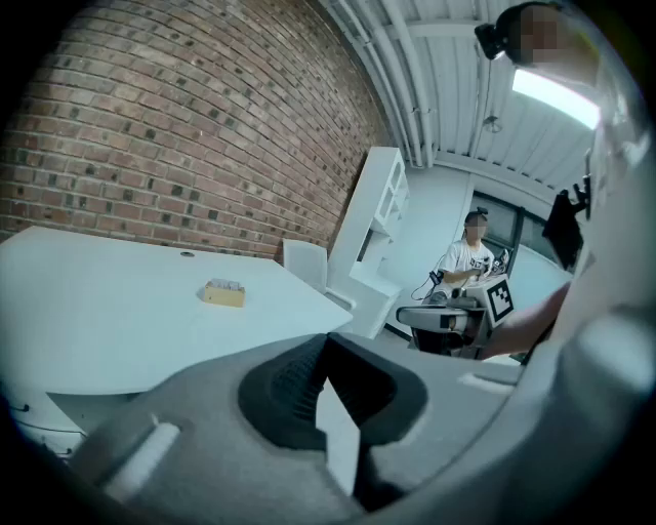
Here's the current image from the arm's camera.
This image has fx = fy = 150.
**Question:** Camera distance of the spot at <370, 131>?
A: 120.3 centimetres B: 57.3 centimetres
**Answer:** A: 120.3 centimetres

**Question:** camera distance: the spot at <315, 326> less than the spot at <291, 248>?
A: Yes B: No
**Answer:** A: Yes

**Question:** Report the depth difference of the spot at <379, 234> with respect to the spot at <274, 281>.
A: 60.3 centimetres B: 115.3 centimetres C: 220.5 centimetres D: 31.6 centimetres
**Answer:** B: 115.3 centimetres

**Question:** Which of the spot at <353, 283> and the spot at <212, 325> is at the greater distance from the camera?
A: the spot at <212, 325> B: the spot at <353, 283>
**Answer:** B: the spot at <353, 283>

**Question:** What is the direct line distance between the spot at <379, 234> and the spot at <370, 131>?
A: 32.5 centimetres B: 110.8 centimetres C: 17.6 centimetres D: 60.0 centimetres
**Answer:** B: 110.8 centimetres

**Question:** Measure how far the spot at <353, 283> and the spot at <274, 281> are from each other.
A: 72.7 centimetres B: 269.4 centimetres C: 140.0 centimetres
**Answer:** A: 72.7 centimetres

